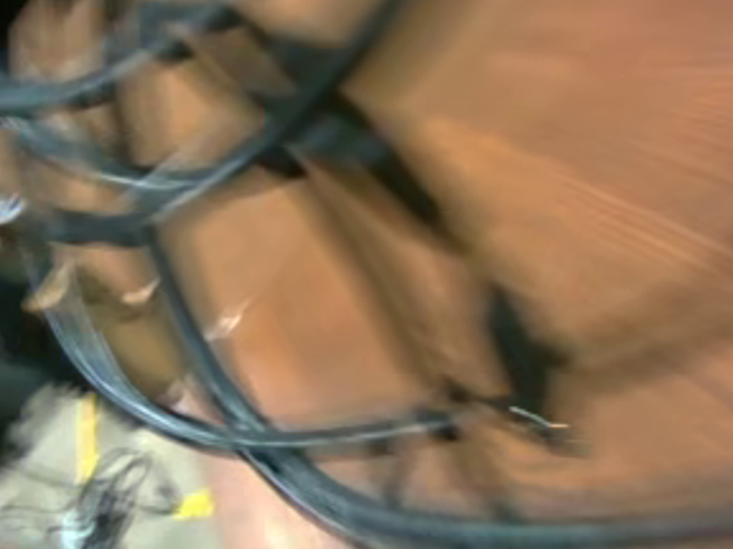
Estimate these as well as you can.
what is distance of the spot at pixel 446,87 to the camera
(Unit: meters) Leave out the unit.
0.950
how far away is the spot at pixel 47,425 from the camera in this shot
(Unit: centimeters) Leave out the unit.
353.4
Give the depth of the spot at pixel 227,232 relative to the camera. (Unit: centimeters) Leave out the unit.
93.9
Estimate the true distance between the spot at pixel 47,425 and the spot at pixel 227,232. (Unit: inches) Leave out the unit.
117.4
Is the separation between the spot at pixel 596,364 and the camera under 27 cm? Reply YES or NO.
NO
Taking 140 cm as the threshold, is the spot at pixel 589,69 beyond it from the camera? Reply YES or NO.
NO
